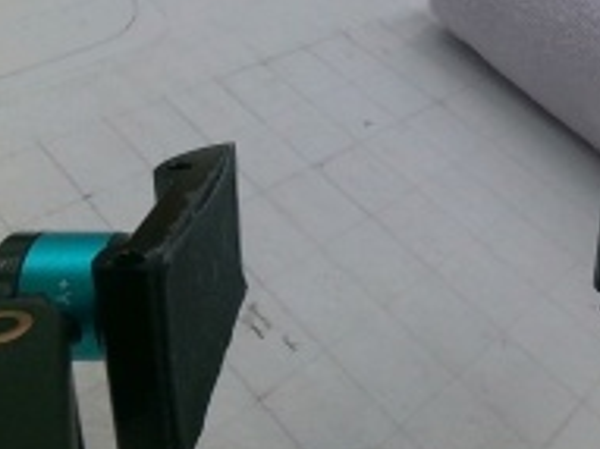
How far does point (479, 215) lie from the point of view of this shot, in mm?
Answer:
198mm from the camera.
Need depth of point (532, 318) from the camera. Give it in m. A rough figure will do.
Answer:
0.18m or so.
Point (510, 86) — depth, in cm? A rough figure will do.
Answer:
Point (510, 86) sits about 25cm away.
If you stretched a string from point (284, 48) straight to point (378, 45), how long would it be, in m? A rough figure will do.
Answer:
It's about 0.04m.
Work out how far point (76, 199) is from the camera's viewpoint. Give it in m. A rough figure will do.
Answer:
That's 0.18m.
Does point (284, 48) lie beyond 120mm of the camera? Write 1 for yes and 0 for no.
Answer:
1
